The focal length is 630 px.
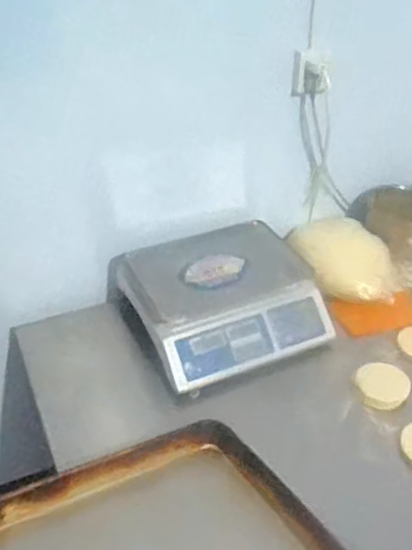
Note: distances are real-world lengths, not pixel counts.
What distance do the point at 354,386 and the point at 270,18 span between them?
0.735 m

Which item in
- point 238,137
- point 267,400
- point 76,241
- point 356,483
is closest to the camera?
point 356,483

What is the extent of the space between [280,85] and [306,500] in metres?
0.824

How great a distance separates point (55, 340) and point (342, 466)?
635mm

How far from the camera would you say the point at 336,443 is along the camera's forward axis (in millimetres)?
1055

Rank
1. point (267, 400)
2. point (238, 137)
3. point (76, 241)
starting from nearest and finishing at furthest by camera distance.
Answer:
point (267, 400) → point (238, 137) → point (76, 241)

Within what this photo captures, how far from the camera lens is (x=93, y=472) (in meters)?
0.981

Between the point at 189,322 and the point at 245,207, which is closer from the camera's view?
the point at 189,322

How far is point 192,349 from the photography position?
3.758ft

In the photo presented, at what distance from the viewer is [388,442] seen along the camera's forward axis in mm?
1045

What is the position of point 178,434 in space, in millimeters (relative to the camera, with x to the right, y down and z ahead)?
(-44, 257, 1040)

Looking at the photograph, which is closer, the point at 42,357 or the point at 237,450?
the point at 237,450

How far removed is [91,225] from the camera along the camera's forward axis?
1.523 m

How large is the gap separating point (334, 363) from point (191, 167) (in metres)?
0.553

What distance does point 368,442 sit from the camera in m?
1.050

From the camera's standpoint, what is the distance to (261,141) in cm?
139.5

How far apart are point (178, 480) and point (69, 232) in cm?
72.4

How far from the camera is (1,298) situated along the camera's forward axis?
1.540m

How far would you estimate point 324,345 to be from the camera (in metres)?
1.213

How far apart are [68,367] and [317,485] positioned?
0.573m

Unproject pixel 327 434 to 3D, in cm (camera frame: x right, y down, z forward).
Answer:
(20.5, 26.8, 106.9)

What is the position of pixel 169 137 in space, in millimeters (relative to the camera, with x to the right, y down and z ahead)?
(-80, -303, 1391)

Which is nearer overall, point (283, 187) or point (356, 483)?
point (356, 483)
